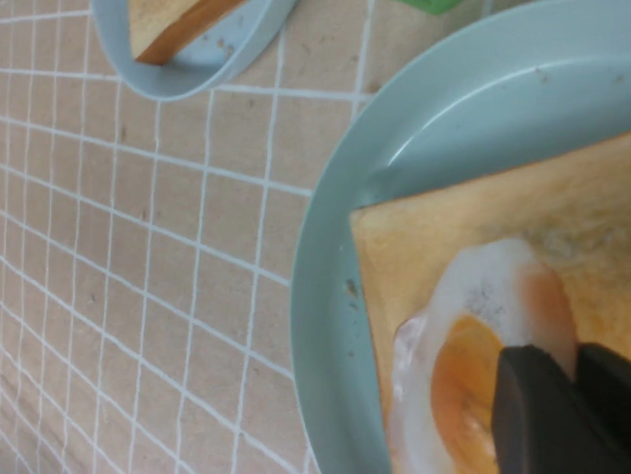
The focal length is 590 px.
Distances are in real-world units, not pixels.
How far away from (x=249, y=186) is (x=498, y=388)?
19.6 cm

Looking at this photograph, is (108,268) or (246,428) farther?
(108,268)

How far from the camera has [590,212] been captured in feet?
0.484

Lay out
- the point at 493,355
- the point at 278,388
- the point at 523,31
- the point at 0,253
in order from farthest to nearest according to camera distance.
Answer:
the point at 0,253 > the point at 278,388 > the point at 523,31 > the point at 493,355

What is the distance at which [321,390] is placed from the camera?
22.7 centimetres

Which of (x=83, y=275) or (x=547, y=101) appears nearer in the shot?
(x=547, y=101)

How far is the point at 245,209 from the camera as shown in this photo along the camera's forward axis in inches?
11.40

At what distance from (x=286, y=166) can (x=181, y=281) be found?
0.102 meters

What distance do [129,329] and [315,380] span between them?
0.184 metres

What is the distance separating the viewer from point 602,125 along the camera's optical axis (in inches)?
6.54

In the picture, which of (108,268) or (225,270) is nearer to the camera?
(225,270)

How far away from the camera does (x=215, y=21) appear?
0.282 meters

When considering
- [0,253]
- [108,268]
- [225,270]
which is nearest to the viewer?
[225,270]

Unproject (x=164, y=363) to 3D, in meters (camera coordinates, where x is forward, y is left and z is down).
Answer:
(0.342, 0.087, 0.073)

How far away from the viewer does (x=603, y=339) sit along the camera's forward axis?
145mm

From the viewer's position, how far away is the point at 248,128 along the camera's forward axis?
0.938 ft

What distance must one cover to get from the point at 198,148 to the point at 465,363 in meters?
0.208

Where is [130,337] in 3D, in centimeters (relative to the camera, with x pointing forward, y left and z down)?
(37.0, 11.5, 6.2)

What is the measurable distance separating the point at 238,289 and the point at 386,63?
5.10 inches

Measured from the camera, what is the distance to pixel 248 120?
28.6 centimetres

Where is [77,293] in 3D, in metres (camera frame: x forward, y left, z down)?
(0.425, 0.169, 0.040)

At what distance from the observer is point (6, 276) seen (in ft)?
1.744

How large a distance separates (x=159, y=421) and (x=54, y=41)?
0.286m
